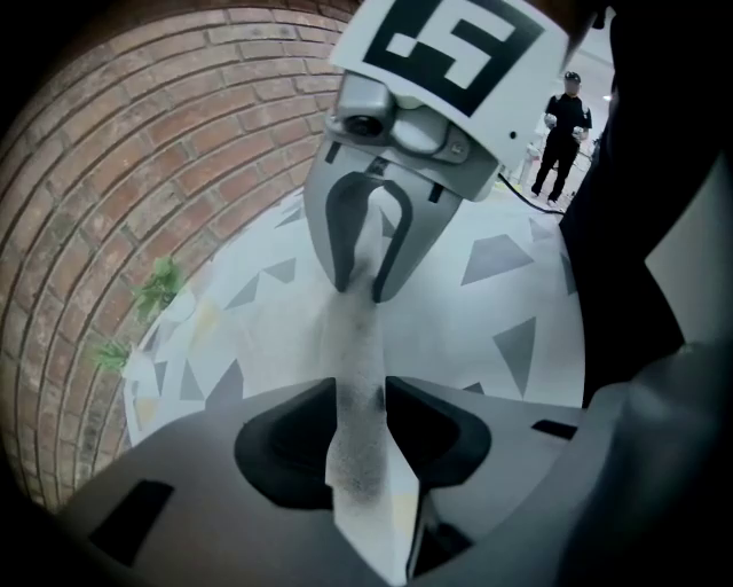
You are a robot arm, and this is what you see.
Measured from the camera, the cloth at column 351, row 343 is 0.120 metres away.
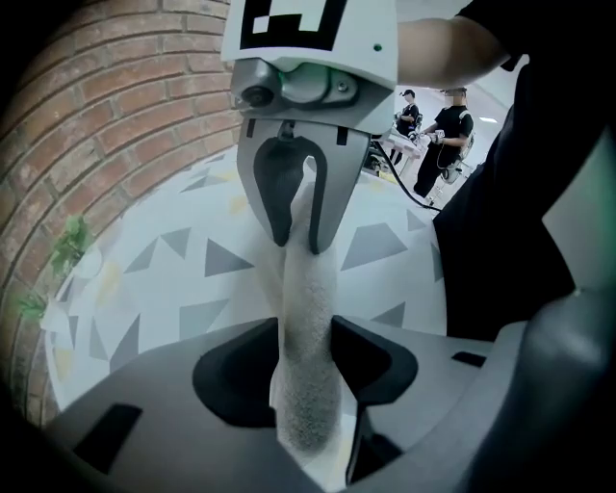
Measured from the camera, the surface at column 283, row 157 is 0.117 metres away.
